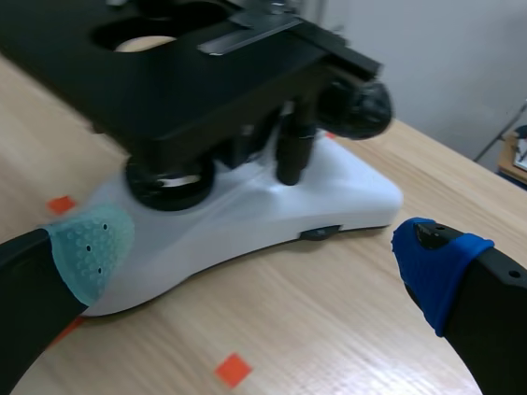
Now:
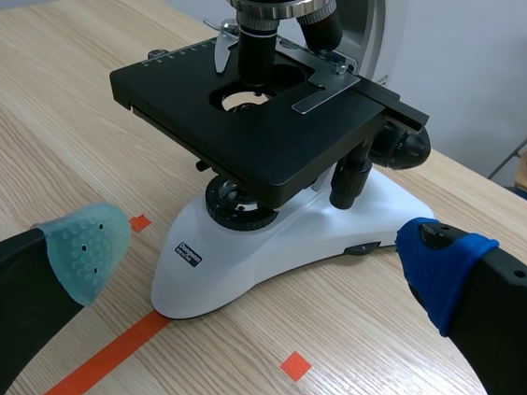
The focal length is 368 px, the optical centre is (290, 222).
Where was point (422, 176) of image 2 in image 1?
[392, 153]
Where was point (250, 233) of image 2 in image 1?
[178, 214]
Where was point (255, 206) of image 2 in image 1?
[181, 182]
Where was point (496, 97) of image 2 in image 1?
[481, 78]
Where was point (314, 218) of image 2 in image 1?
[258, 197]
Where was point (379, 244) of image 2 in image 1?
[340, 227]
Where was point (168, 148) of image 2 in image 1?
hidden
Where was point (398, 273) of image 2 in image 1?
[361, 261]
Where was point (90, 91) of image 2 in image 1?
hidden
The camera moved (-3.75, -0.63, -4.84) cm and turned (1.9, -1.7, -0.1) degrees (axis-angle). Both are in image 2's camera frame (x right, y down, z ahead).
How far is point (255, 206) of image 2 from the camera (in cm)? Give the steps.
In image 1: (181, 182)
Lens distortion: small
With the camera's turn undone = (181, 182) rotated by (-1.9, 1.7, 0.1) degrees = (193, 194)
Disparity in x = 193 − 255 = -62 px
Pixels from centre = 193 − 290 = -97 px
Depth = (focal length × move right − pixels from centre × move ahead) ÷ disparity = (368 × (-3.75) − (-97) × (-4.84)) ÷ (-62) = (-1380 − 469.48) ÷ (-62) = -1849.48 ÷ (-62) = 29.8 cm
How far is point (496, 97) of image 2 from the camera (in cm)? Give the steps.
In image 1: (481, 78)
Lens distortion: small
With the camera's turn undone = (481, 78) rotated by (-1.9, 1.7, 0.1) degrees = (493, 90)
Disparity in y = 90 − 97 = -7 px, too small to triangulate
Estimated depth ≈ 121.3 cm
